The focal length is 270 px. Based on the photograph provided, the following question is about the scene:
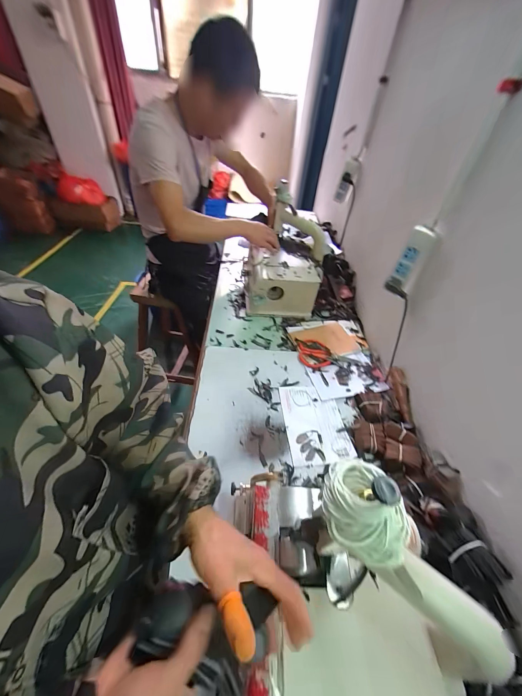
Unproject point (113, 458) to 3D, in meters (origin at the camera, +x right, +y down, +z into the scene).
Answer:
(-0.172, 0.129, 0.312)

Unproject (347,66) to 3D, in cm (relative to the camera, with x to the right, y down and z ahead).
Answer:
(56.7, -184.9, 175.1)

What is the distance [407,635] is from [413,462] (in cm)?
30.2

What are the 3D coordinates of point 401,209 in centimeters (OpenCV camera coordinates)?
(67.1, -66.2, 127.4)

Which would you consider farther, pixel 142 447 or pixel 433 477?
pixel 433 477

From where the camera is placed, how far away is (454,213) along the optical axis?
0.621 m

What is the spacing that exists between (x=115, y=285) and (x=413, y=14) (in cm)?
239.1

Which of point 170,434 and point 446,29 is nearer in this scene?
point 170,434

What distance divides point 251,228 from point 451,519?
89.5 centimetres

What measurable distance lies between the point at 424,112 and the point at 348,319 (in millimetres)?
711

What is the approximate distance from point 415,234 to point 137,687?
805mm

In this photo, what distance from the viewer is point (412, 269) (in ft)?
2.184

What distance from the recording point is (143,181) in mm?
765

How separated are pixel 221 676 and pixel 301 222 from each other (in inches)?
41.44

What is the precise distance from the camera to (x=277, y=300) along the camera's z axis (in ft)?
3.043

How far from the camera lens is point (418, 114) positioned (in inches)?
34.96

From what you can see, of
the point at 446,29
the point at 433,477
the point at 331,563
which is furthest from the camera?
the point at 446,29

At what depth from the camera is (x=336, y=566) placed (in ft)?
1.178

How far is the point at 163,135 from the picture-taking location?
0.746 meters

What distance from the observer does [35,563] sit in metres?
0.191

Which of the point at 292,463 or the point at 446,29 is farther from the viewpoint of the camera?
the point at 446,29

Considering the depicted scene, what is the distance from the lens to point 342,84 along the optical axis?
193.0cm

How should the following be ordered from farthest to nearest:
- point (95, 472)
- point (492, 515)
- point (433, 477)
1. point (433, 477)
2. point (492, 515)
3. point (95, 472)
